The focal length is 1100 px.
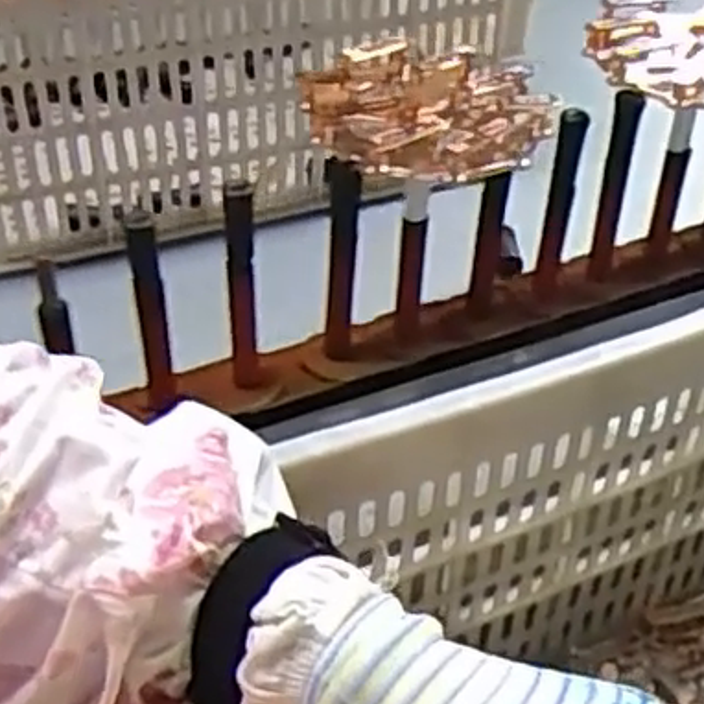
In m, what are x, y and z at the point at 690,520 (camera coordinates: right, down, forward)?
(0.220, 0.109, 0.716)

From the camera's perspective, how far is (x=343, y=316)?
69.2 centimetres

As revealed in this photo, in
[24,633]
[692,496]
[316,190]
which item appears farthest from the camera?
[316,190]

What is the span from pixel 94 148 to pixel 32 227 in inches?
3.02

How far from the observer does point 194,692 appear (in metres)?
0.401

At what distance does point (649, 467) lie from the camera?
25.75 inches

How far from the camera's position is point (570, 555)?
68.1 centimetres

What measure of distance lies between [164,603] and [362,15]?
0.516 m

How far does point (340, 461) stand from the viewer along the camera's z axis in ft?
1.723

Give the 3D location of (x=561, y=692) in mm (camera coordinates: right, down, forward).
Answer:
(67, 107, 356)

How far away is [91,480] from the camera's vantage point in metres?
0.387

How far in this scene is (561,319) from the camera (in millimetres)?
720

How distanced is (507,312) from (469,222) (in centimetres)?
12.9

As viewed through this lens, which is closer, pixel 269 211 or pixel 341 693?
pixel 341 693

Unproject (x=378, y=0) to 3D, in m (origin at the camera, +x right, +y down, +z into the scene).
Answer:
(0.019, -0.250, 0.766)

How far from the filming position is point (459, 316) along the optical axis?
0.716m

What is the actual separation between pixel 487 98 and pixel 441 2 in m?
0.214

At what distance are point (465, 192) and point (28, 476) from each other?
0.506 meters

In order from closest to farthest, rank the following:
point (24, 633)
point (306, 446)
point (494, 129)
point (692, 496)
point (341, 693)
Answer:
point (341, 693) < point (24, 633) < point (306, 446) < point (494, 129) < point (692, 496)

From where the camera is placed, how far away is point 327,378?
67.1 centimetres

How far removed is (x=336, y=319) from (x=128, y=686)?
0.344m

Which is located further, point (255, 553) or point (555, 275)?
point (555, 275)

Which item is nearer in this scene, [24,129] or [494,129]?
[494,129]
